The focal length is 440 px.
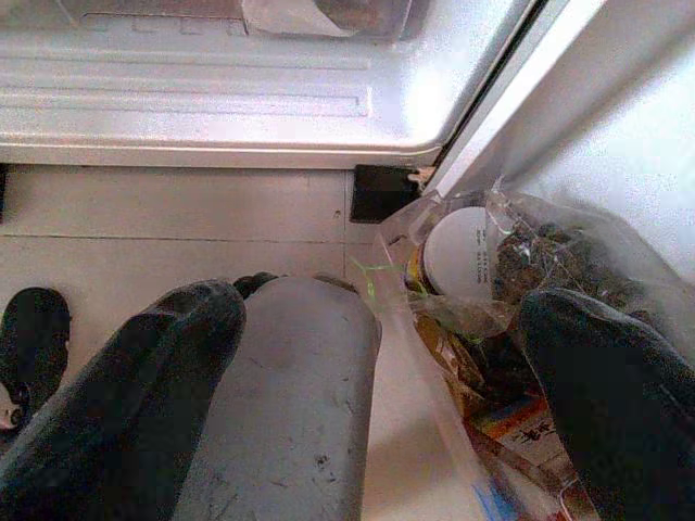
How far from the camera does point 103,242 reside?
53.6 centimetres

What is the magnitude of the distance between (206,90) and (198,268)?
21.0 centimetres

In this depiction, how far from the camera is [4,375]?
45.8cm

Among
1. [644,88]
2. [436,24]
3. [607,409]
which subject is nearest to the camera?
[607,409]

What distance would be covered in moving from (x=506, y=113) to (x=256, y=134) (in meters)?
0.253

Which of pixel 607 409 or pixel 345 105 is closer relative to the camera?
pixel 607 409

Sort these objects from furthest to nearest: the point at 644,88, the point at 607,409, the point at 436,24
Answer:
the point at 436,24 > the point at 644,88 > the point at 607,409

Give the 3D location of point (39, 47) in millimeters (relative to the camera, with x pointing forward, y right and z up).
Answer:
(441, -311, 211)

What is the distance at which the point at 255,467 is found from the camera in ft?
0.331

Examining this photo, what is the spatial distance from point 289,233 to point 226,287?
448 mm

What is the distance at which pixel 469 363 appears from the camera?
36.5 centimetres

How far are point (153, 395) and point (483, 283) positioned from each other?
333mm

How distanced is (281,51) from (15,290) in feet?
1.424

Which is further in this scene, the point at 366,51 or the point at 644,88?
the point at 366,51

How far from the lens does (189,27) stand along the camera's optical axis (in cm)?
44.1

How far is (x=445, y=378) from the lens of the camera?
0.386 meters

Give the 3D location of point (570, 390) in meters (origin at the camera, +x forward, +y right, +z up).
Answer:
(0.084, 0.043, -0.026)

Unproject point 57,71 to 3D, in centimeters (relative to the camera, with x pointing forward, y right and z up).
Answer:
(44.1, -29.4, 18.7)

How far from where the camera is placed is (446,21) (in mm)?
382

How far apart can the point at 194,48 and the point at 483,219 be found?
1.086 feet

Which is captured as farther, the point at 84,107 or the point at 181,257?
the point at 181,257

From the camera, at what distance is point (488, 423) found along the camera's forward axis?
1.094ft

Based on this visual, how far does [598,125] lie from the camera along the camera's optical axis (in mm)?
267
